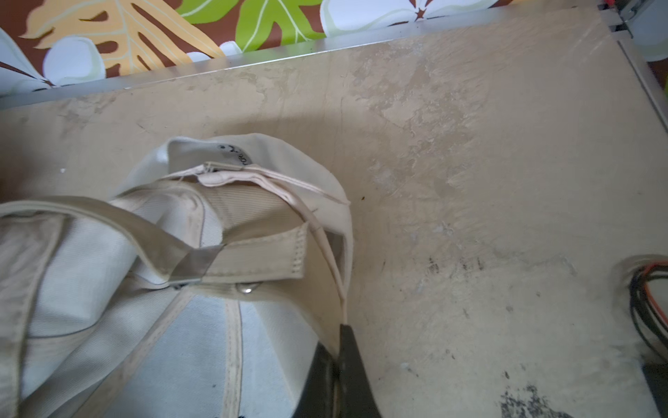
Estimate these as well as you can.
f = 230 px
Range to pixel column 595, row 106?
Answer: 20.8 cm
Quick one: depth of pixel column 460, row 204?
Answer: 19.7 cm
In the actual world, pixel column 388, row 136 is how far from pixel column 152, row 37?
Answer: 30.3 cm
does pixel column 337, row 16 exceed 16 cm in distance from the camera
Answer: yes
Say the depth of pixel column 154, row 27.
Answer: 27.0 cm
